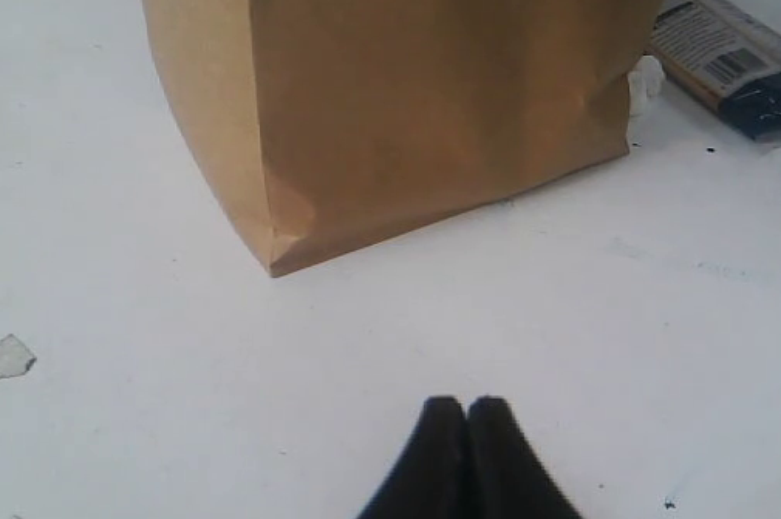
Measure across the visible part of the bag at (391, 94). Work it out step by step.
Real size ≈ 22.6 cm
Endpoints: (166, 94), (628, 94)
Size in the image = 628 − 166 = 462 px
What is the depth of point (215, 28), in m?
0.272
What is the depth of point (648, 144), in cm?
43.6
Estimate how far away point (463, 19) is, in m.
0.276
